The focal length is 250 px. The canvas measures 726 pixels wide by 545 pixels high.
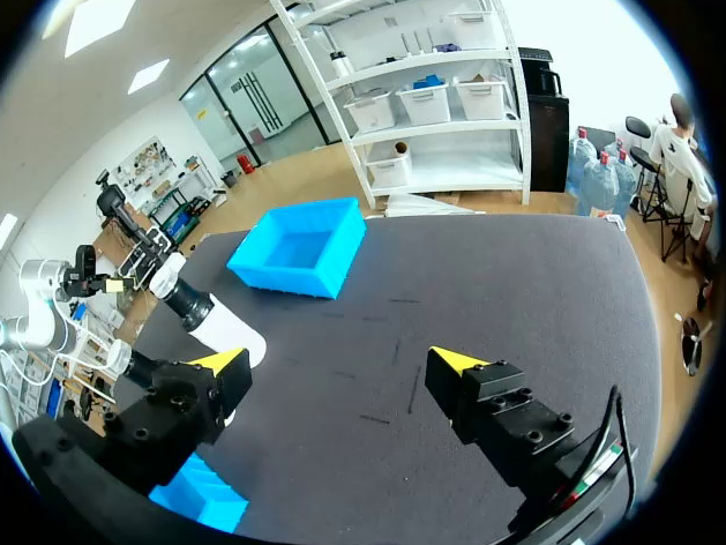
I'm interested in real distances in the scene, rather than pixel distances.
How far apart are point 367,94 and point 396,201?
29.29 inches

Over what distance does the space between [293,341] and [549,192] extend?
1.678 meters

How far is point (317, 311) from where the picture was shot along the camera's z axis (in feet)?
1.218

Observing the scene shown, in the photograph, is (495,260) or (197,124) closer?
(495,260)

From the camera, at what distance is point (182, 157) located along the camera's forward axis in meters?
3.256

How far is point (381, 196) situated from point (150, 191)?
3.938 m

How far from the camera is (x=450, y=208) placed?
4.404ft

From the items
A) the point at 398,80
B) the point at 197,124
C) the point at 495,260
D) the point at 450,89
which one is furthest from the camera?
the point at 197,124

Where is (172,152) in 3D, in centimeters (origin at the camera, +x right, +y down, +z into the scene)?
(-343.5, -217.7, 302.8)

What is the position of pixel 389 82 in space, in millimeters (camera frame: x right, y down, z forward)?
(194, -1236, 1235)

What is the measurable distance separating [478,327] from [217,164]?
17.531ft

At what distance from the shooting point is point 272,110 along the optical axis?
9.219 feet

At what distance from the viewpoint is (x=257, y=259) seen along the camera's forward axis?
47.4cm

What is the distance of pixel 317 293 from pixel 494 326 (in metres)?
0.261

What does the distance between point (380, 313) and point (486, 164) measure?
151.9 cm

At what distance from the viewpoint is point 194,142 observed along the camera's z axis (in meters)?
3.402

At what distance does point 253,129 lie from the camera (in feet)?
10.406

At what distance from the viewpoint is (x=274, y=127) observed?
306.4cm

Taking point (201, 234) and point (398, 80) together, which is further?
point (201, 234)

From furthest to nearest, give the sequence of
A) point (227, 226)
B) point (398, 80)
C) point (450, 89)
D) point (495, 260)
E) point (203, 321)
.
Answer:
1. point (227, 226)
2. point (398, 80)
3. point (450, 89)
4. point (495, 260)
5. point (203, 321)

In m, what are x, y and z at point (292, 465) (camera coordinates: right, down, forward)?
(-0.081, 0.236, 0.218)

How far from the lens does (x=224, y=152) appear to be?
3.744m

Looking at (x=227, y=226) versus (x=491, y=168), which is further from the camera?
(x=227, y=226)
